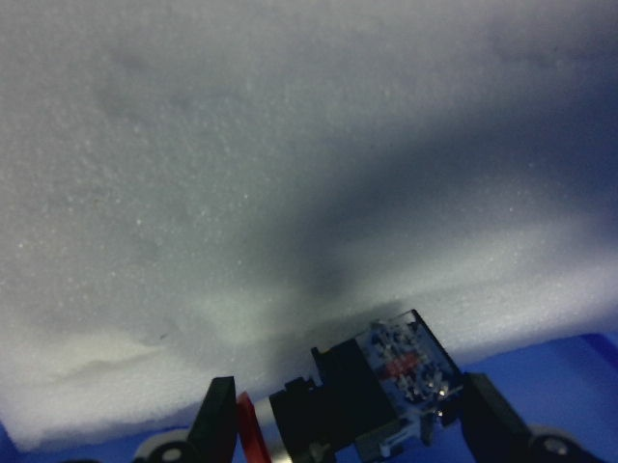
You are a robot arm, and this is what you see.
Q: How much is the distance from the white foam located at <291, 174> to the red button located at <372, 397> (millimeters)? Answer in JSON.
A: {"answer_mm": 81}
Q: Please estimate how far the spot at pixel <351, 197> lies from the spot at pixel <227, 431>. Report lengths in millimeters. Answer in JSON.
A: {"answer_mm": 87}
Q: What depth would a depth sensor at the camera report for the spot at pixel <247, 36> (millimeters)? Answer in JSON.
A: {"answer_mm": 133}
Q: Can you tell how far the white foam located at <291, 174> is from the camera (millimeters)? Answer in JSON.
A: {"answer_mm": 154}
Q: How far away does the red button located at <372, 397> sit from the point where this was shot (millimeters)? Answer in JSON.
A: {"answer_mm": 151}
